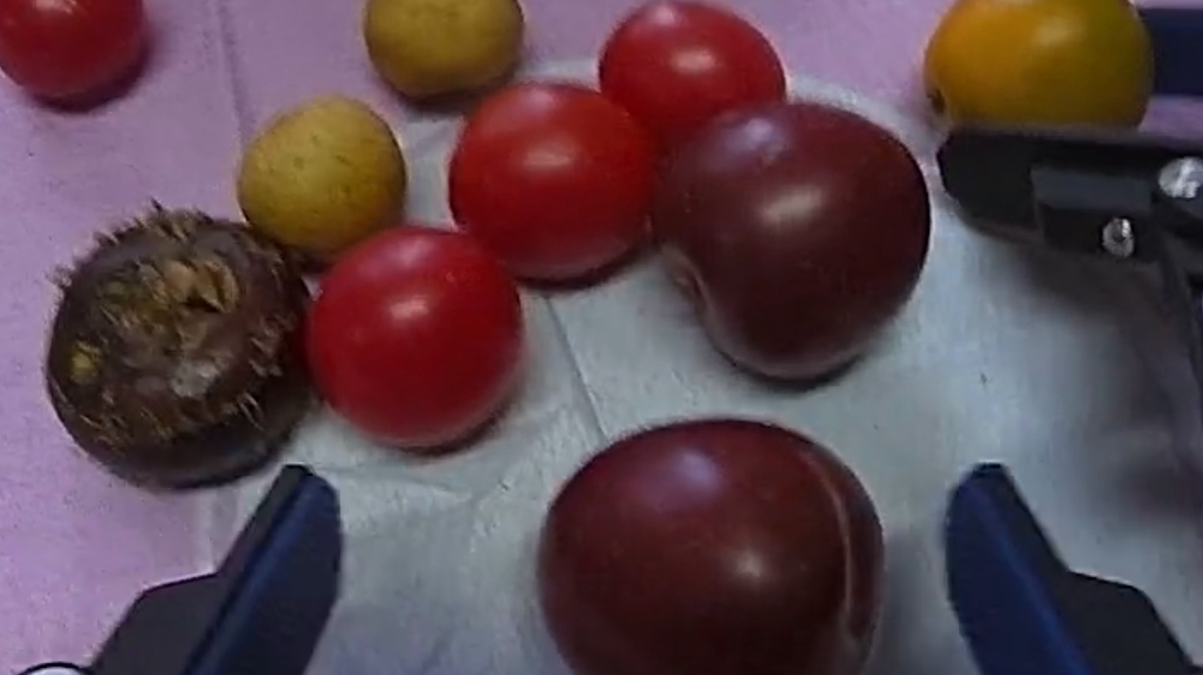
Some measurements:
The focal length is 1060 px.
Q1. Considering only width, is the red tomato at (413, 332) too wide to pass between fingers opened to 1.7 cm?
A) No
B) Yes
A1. B

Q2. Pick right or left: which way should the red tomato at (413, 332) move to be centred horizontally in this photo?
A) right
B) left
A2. A

